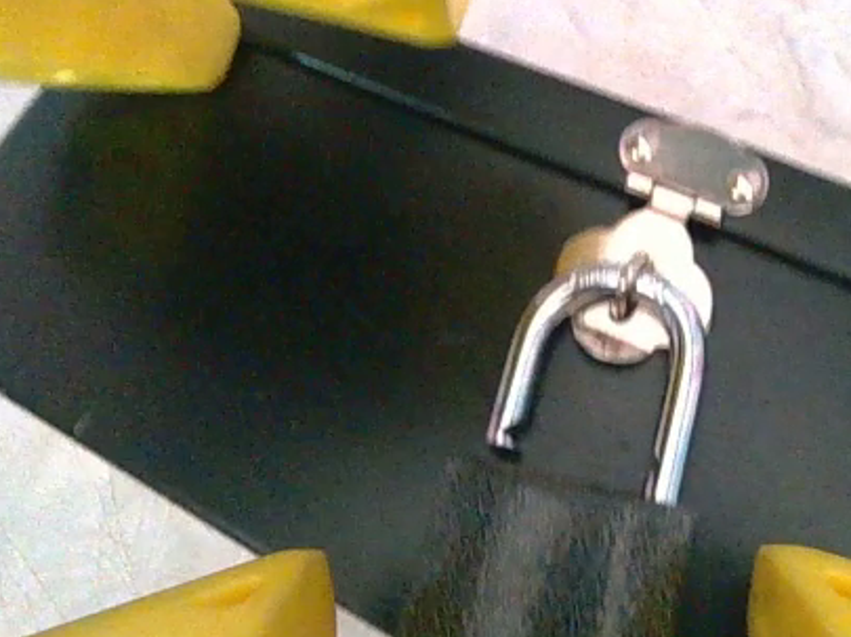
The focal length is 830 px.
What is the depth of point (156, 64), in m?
0.133
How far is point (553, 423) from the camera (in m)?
0.116
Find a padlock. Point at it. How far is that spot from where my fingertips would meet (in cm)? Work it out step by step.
Where the fingertips would meet: pixel (539, 591), depth ≈ 9.3 cm
Padlock: pixel (538, 619), depth ≈ 9.3 cm
Forward = object depth - fingertip depth = 9.3 - 9.3 = 0.0 cm
Right of the fingertips ≈ 0.0 cm
Down from the fingertips ≈ 0.3 cm
Straight-line distance = sqrt(forward^2 + right^2 + down^2) = sqrt(0.0^2 + 0.0^2 + 0.3^2) = 0.3 cm
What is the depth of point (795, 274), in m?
0.127
